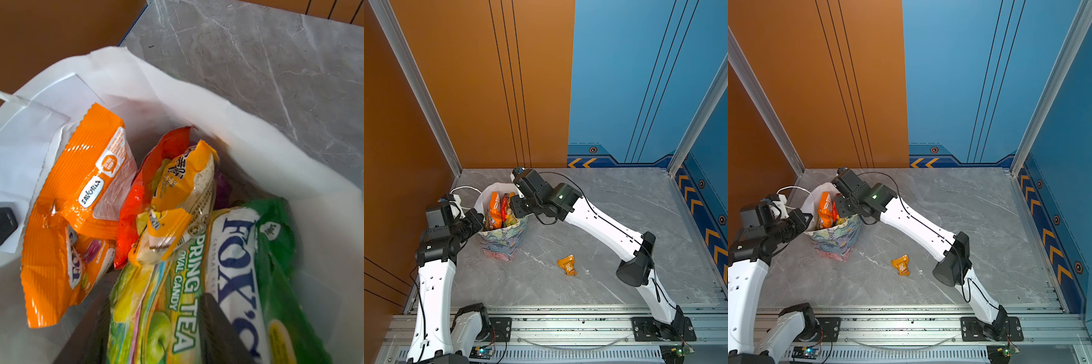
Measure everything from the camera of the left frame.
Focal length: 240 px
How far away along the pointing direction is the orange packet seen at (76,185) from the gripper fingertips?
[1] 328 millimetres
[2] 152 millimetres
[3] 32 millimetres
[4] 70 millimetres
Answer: [4]
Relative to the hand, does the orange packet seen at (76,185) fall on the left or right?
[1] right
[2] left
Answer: [2]
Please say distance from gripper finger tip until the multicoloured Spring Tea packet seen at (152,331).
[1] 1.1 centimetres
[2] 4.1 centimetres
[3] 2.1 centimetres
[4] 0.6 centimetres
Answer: [2]
